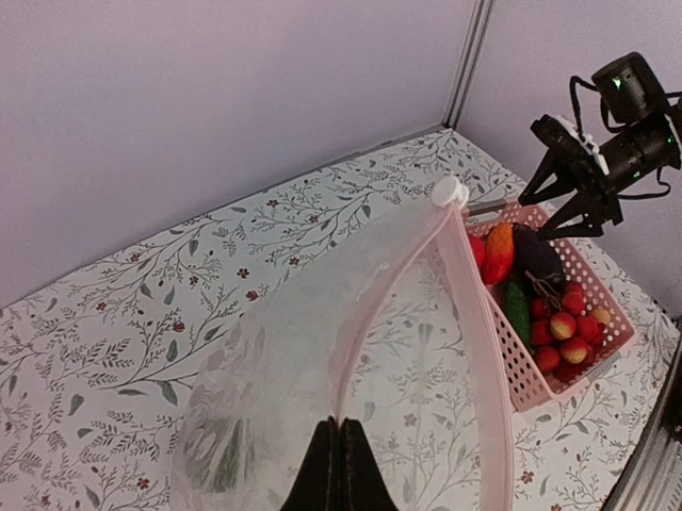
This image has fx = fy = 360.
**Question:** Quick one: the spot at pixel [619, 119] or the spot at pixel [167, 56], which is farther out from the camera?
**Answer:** the spot at pixel [167, 56]

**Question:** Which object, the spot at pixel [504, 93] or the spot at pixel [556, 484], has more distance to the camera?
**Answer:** the spot at pixel [504, 93]

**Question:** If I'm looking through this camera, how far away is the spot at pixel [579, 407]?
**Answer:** 39.6 centimeters

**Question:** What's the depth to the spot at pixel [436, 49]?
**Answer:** 65.6 centimeters

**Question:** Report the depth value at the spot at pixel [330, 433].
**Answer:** 8.3 centimeters

